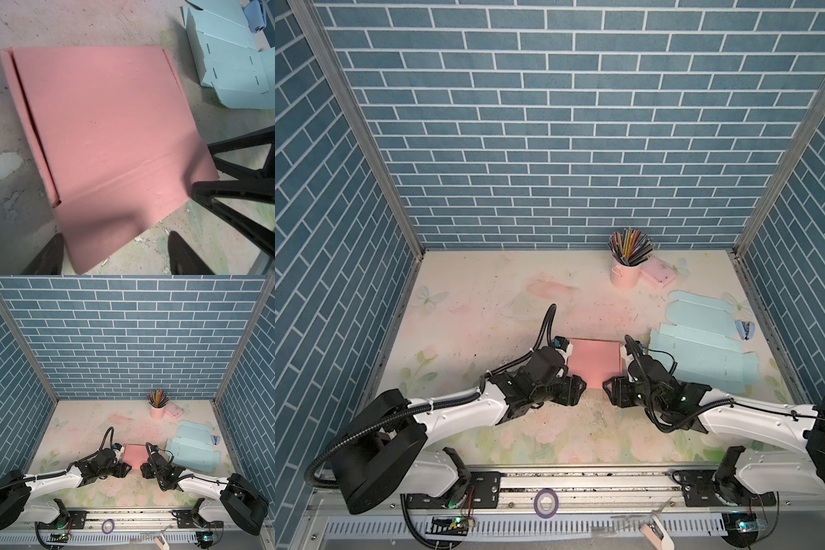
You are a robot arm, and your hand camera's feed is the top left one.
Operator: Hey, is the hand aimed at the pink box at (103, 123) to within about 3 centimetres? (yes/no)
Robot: No.
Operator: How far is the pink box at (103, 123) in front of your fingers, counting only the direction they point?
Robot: 5.2 centimetres ahead.
